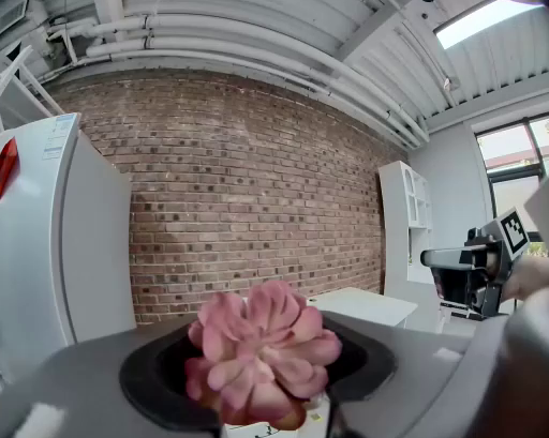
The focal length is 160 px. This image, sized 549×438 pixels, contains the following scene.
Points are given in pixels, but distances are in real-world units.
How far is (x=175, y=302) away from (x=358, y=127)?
8.053 feet

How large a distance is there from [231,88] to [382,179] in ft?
5.638

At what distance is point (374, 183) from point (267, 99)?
1410 mm

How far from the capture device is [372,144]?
183.3 cm

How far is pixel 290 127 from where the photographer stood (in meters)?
1.265

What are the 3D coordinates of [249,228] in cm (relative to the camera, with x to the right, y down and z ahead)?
(-15.8, 5.9, 100.1)

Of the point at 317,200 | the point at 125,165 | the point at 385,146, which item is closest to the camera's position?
the point at 125,165

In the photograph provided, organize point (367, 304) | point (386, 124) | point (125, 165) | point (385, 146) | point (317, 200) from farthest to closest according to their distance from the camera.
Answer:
1. point (385, 146)
2. point (386, 124)
3. point (317, 200)
4. point (367, 304)
5. point (125, 165)

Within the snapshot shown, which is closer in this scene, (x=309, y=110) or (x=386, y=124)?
(x=309, y=110)

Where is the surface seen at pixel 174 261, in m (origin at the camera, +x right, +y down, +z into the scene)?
(-0.559, 0.232, 0.786)

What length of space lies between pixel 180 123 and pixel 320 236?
50.14 inches

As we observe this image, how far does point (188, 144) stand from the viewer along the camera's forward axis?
905 mm

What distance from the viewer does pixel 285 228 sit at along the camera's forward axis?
3.655 feet

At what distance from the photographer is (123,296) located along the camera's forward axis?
0.517 metres

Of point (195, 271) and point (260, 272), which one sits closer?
point (195, 271)

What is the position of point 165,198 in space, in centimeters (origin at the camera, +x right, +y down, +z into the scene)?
(-61.6, -12.8, 81.3)

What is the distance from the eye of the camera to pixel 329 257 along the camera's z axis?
1.254 meters

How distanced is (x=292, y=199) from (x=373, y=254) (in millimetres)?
1095

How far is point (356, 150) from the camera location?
1631mm

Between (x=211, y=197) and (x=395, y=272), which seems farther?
(x=395, y=272)

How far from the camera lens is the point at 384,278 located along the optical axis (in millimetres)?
1585

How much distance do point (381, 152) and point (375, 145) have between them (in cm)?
12.8

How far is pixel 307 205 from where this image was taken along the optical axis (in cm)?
122.0
